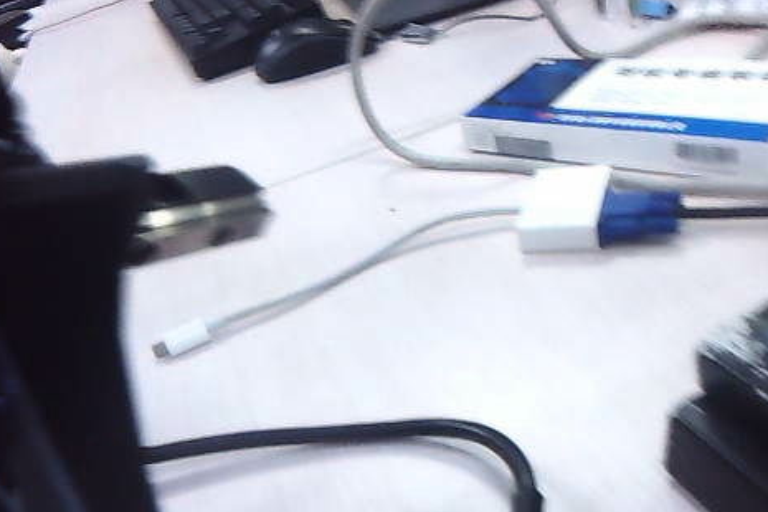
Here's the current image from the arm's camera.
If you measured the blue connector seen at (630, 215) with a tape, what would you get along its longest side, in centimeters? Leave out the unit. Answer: 3.6
